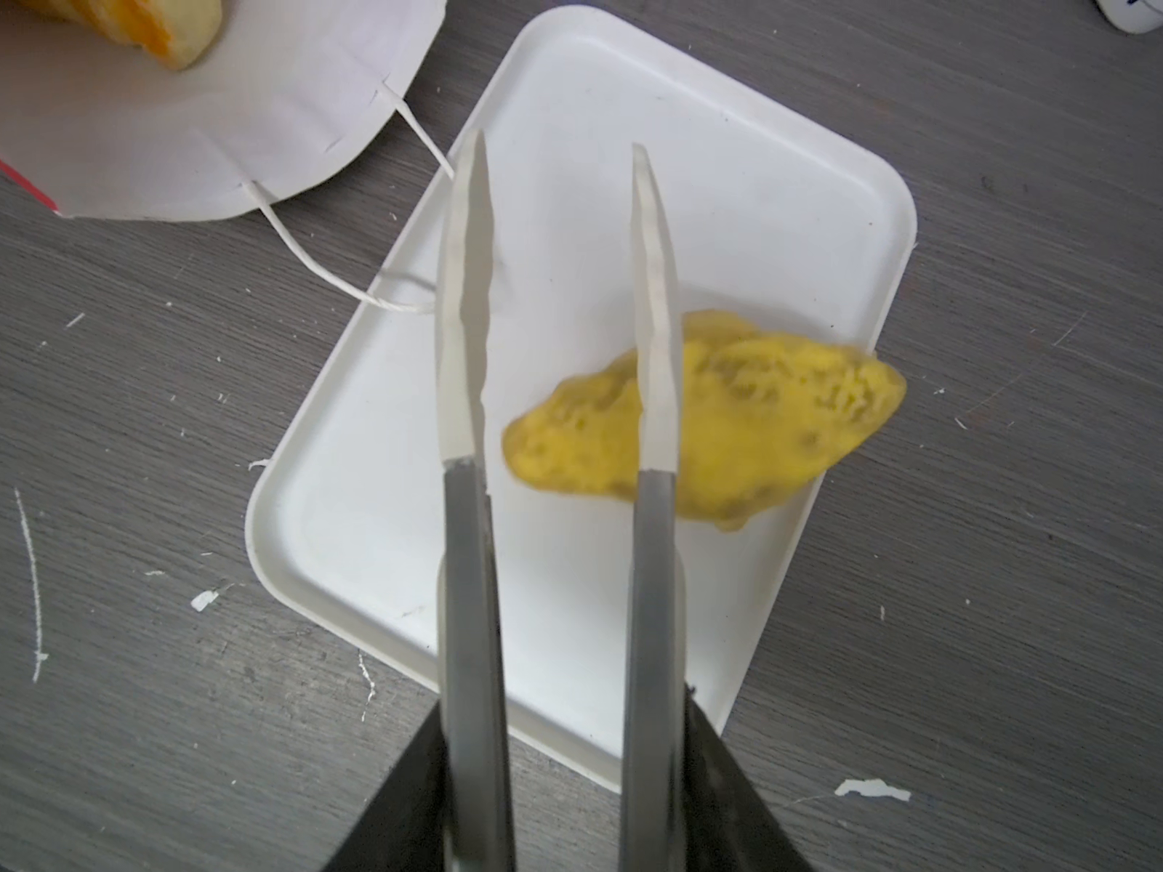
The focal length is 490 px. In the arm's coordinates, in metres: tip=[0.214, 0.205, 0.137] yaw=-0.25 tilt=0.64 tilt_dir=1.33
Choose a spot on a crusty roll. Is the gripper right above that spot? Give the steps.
Crusty roll: at (174, 28)
Where the gripper would land: (564, 611)
Offset right in the image ~ -0.180 m
Offset up in the image ~ 0.248 m
Image right, in the arm's axes = (cos(yaw), sin(yaw)) = (cos(-0.25), sin(-0.25)) = (0.969, -0.247)
Image up, in the arm's axes = (-sin(yaw), cos(yaw)) = (0.247, 0.969)
Move = offset right * image right + offset up * image up = -0.180 * (0.969, -0.247) + 0.248 * (0.247, 0.969) = (-0.113, 0.285) m
Target = tip + move = (0.214, 0.205) + (-0.113, 0.285) = (0.101, 0.490) m
Length of the move = sqrt((-0.113)**2 + 0.285**2) = 0.307 m
Lined up (within 0.02 m)? 0.307 >= 0.02, so no
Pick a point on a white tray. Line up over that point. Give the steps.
White tray: at (794, 222)
Where the gripper would land: (564, 611)
Offset right in the image ~ 0.119 m
Offset up in the image ~ 0.180 m
Image right, in the arm's axes = (cos(yaw), sin(yaw)) = (cos(-0.25), sin(-0.25)) = (0.969, -0.247)
Image up, in the arm's axes = (-sin(yaw), cos(yaw)) = (0.247, 0.969)
Move = offset right * image right + offset up * image up = 0.119 * (0.969, -0.247) + 0.180 * (0.247, 0.969) = (0.160, 0.145) m
Target = tip + move = (0.214, 0.205) + (0.160, 0.145) = (0.374, 0.350) m
Length of the move = sqrt(0.160**2 + 0.145**2) = 0.216 m
Lined up before moving (within 0.02 m)? 0.216 >= 0.02, so no
